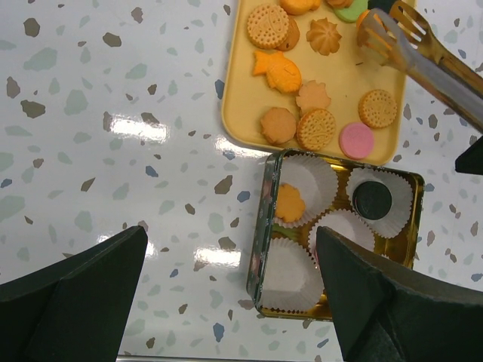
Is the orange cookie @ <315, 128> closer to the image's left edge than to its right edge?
no
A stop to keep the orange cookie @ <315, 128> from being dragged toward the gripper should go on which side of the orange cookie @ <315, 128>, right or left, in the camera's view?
left
